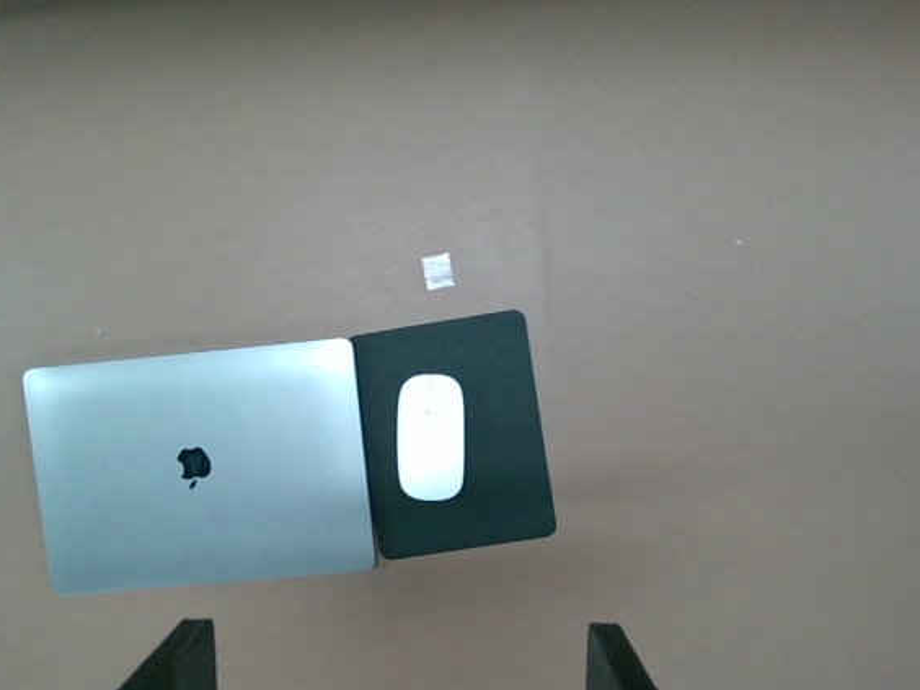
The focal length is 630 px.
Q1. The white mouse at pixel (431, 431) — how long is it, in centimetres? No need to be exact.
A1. Probably 11 centimetres.

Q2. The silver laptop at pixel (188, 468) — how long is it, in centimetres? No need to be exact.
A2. Probably 30 centimetres.

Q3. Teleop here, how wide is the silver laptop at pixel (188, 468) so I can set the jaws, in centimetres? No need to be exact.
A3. Around 20 centimetres, I'd say.

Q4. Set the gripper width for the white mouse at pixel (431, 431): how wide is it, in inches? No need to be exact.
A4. Looks like 2 inches.

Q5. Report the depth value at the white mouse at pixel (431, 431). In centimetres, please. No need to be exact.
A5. Around 57 centimetres.

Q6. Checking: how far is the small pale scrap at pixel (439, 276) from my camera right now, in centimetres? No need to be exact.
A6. It's roughly 56 centimetres from the lens.

